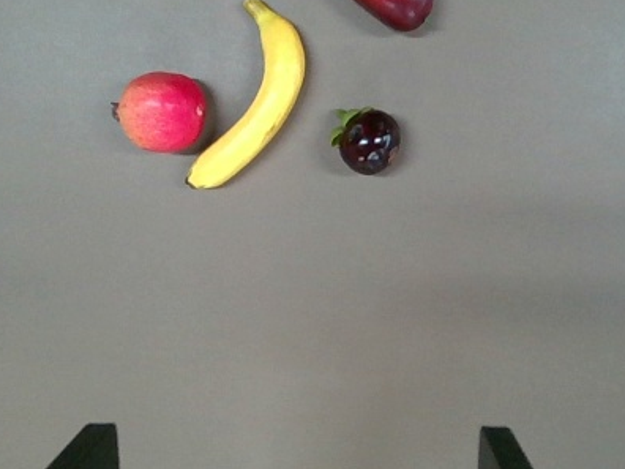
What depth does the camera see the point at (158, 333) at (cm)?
Around 66.2cm.
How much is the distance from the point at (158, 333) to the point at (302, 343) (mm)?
Around 154mm.
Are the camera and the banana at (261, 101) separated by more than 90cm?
No.
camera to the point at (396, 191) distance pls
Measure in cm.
Around 61.5cm.
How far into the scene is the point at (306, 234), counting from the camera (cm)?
Around 63.1cm.
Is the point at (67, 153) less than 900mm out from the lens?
Yes.
